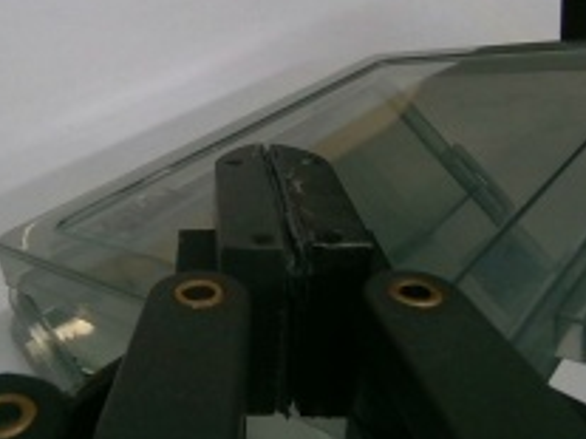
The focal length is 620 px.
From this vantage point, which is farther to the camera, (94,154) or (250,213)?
(94,154)

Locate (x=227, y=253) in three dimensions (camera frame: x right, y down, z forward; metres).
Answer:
(-0.009, 0.005, 0.083)

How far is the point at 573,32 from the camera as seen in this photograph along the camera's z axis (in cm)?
24.5

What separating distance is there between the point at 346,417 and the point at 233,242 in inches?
1.12

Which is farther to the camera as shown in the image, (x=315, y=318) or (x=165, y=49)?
(x=165, y=49)

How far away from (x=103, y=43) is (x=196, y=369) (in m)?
0.246

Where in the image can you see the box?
[394, 154]

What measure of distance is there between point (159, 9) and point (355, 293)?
0.260m

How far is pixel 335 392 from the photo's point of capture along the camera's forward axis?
8.7 centimetres

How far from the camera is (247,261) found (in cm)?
8.3

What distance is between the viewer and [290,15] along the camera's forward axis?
352mm

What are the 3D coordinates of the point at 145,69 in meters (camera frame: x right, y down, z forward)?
(-0.069, -0.070, 0.279)

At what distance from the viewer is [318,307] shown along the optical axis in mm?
83

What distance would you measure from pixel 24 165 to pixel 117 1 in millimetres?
111

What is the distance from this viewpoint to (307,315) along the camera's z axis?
0.273 ft

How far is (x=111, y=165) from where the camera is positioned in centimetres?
24.5

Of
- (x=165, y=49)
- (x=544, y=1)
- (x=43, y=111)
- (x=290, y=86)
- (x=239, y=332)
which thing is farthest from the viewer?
(x=544, y=1)

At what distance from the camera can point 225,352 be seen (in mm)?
64
